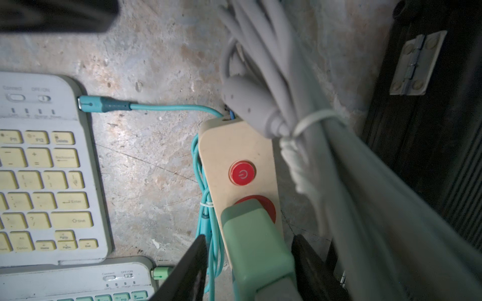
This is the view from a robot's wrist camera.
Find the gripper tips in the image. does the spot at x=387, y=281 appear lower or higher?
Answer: Lower.
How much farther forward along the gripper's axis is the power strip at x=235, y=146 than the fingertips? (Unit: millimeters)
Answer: 32 millimeters forward.
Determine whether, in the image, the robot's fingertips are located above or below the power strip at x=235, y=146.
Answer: Below.
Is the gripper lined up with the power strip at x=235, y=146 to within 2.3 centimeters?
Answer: no
